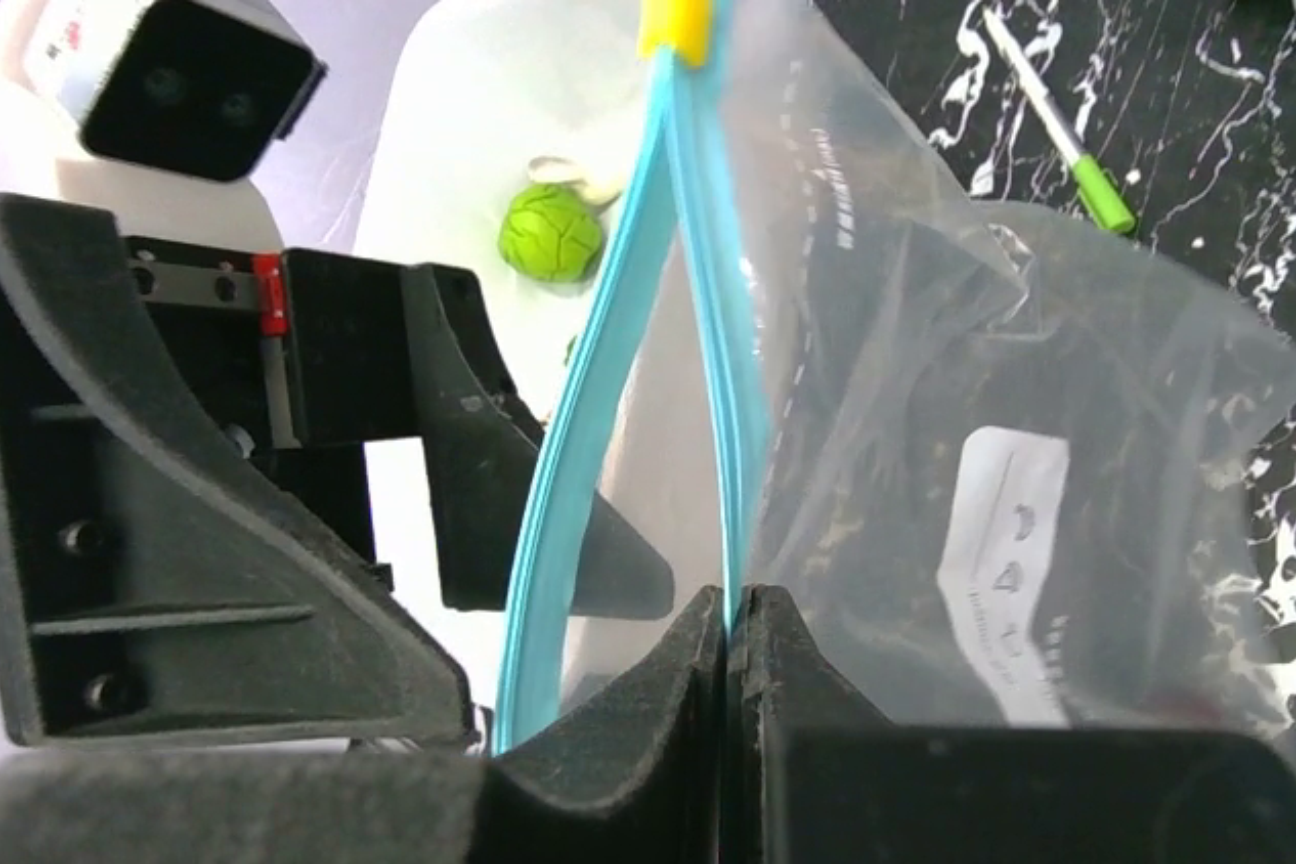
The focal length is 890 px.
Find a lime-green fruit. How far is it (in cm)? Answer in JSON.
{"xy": [549, 234], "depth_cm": 61.7}
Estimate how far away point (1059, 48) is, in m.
0.443
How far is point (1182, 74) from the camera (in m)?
0.398
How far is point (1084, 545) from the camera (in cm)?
36.5
